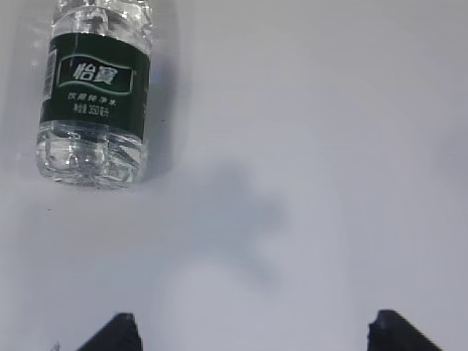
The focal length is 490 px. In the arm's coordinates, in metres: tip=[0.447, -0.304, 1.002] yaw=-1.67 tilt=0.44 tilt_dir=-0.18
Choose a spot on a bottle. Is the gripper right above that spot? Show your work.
Bottle: pixel (95, 91)
Going straight down, the gripper lands at: (235, 264)
Error right in the image ~ -0.082 m
Error up in the image ~ 0.105 m
Image right, in the arm's axes = (cos(yaw), sin(yaw)) = (cos(-1.67), sin(-1.67)) = (-0.099, -0.995)
Image up, in the arm's axes = (-sin(yaw), cos(yaw)) = (0.995, -0.099)
Move = error right * image right + error up * image up = -0.082 * (-0.099, -0.995) + 0.105 * (0.995, -0.099) = (0.113, 0.071) m
Target = tip + move = (0.447, -0.304) + (0.113, 0.071) = (0.560, -0.233) m
Length of the move = sqrt(0.113**2 + 0.071**2) = 0.133 m
Lined up (within 0.02 m)? 0.133 >= 0.02, so no
